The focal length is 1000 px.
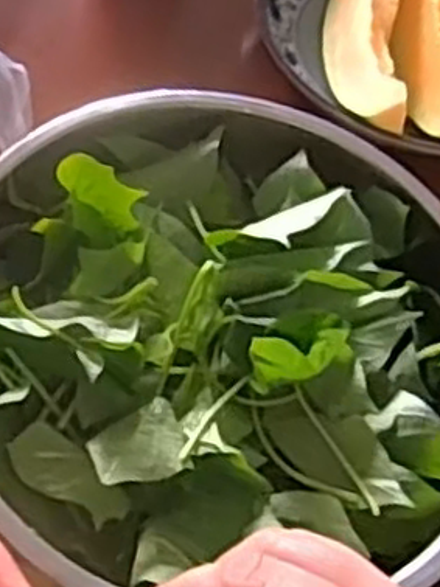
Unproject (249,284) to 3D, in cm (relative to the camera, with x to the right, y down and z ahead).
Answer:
(1.3, -0.4, 47.3)

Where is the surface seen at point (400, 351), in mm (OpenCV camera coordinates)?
(85, 26, 495)

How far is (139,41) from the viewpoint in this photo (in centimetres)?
68.6

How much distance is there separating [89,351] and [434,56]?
31.5 cm

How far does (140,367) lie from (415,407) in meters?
0.121

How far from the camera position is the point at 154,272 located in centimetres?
47.7

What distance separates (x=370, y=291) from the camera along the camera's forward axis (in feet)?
1.608

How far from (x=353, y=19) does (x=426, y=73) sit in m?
0.061

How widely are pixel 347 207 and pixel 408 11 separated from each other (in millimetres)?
201

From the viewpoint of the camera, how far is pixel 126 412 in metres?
0.450

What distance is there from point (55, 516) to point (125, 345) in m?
0.079

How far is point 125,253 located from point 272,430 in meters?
0.105

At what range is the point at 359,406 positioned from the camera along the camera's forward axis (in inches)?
18.07

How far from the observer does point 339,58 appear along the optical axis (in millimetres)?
624

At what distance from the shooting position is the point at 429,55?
2.042 ft

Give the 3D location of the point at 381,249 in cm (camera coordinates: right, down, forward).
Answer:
(8.4, -2.4, 53.5)

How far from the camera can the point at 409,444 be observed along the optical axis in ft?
1.511

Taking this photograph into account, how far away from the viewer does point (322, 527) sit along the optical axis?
1.400ft
